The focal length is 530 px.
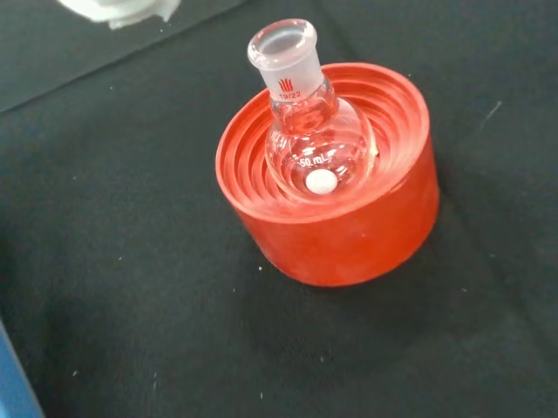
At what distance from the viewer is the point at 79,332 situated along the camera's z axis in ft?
0.871

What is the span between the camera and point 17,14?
530 mm

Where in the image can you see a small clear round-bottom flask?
[312, 144]

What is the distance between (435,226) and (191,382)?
5.04 inches

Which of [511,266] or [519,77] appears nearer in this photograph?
[511,266]

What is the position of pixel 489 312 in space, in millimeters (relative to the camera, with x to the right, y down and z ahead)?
(82, 40, 211)

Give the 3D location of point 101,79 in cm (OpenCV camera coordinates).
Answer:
(-13.6, -9.9, 40.8)

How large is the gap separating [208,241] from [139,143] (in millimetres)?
106

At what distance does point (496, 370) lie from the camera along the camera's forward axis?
197 millimetres

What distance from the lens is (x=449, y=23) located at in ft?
1.074

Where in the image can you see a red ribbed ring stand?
(350, 235)

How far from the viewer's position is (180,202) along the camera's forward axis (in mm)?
301

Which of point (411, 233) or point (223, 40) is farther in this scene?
point (223, 40)

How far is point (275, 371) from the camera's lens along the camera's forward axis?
22.2cm

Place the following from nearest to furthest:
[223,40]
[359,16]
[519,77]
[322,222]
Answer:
[322,222] → [519,77] → [359,16] → [223,40]

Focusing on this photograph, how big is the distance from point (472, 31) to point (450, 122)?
0.247 ft

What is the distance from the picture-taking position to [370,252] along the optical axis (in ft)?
0.724

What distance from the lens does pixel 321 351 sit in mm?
222
